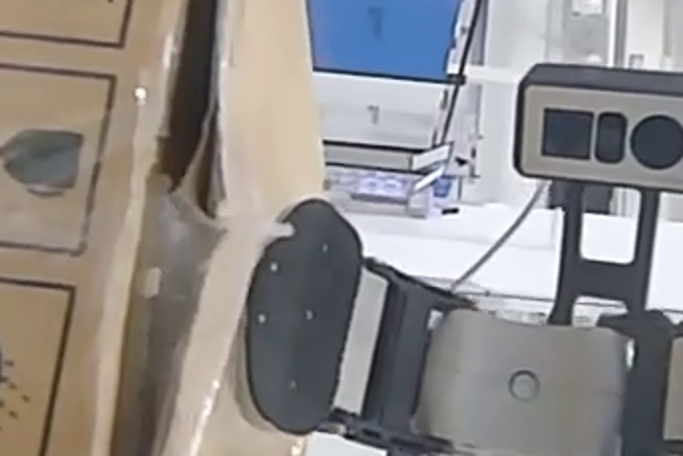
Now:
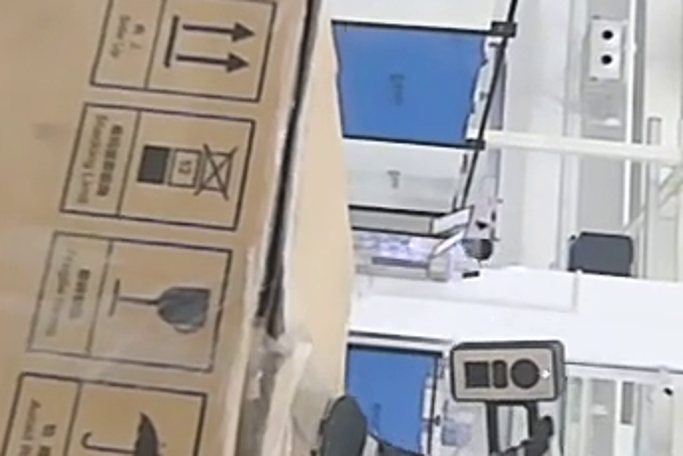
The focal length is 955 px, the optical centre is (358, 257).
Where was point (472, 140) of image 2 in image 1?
[453, 75]
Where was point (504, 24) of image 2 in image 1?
out of view
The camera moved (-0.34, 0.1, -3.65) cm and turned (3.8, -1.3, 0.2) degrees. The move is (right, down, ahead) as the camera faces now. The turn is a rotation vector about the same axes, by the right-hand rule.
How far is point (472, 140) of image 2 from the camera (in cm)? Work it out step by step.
Match in image 1: (453, 75)
Lens distortion: small
Corrected for the turn = (453, 75) rotated by (-3.8, 1.3, -0.2) degrees = (473, 139)
Disparity in x = 473 − 472 = 1 px, too small to triangulate
Estimated depth ≈ 470.1 cm
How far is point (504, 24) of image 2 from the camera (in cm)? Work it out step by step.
Match in image 1: out of view, so can't triangulate
Estimated depth ≈ 383.5 cm
